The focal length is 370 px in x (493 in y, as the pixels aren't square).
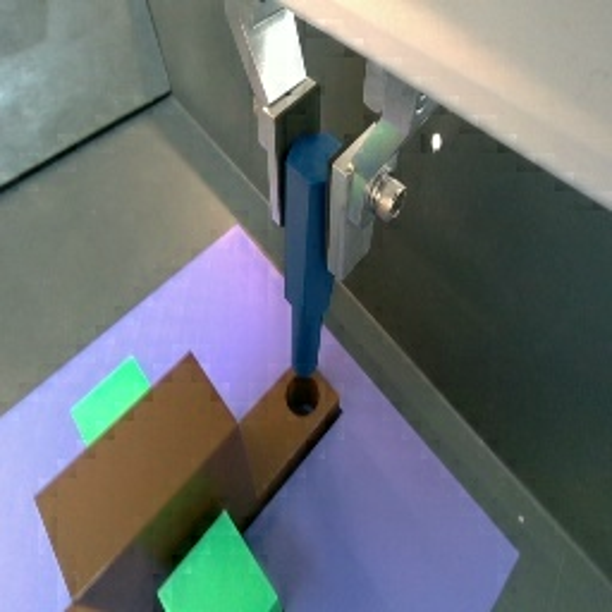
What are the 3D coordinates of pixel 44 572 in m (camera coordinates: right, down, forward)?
(-0.123, 0.096, 0.178)

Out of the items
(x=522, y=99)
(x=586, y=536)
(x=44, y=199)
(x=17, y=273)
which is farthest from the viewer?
(x=44, y=199)

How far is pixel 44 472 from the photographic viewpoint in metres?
0.198

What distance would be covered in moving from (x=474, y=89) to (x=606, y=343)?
0.613 feet

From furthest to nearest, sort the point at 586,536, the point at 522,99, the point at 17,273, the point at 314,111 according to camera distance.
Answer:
the point at 17,273 → the point at 586,536 → the point at 314,111 → the point at 522,99

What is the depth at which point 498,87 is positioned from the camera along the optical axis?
0.205ft

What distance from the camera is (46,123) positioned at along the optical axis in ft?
1.264

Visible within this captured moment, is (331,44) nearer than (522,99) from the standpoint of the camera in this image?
No

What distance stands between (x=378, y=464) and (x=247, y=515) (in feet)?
0.237

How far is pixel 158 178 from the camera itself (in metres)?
0.380

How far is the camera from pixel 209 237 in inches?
13.58

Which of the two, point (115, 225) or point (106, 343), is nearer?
point (106, 343)

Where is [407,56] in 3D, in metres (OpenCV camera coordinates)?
(0.021, -0.037, 0.072)

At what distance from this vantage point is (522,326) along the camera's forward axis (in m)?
0.222

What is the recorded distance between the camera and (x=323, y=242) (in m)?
0.142

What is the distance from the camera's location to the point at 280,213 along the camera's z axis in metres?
0.146

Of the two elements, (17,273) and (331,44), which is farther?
(17,273)

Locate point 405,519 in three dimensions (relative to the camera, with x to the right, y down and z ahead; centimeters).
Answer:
(5.4, 8.2, 18.9)

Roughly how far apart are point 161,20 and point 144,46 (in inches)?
1.28

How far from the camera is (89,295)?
316 millimetres

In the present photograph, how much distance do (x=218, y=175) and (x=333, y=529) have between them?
286 millimetres

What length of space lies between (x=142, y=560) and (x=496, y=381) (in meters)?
0.220

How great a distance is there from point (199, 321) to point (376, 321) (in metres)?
0.143
